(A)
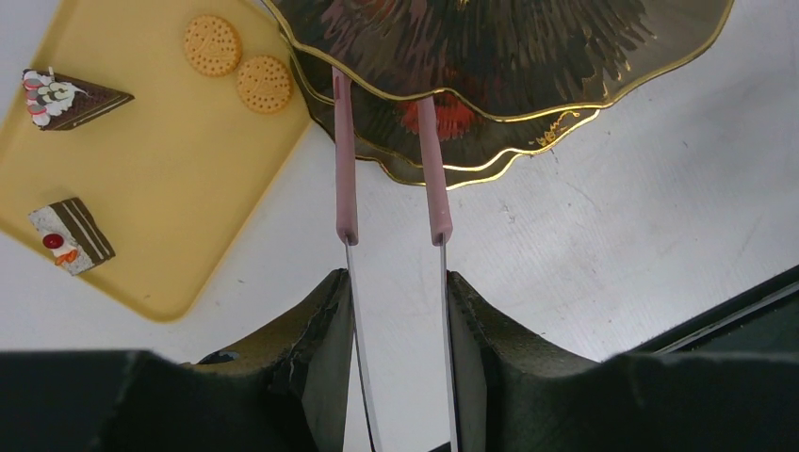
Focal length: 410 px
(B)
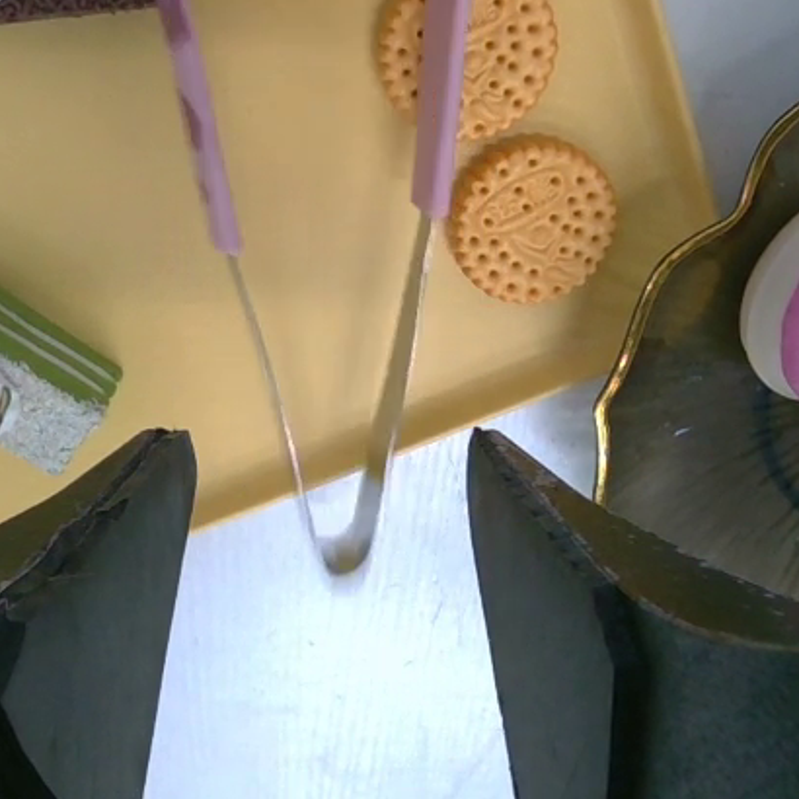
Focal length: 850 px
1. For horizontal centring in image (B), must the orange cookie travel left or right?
left
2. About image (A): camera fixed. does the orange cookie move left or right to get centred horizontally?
right
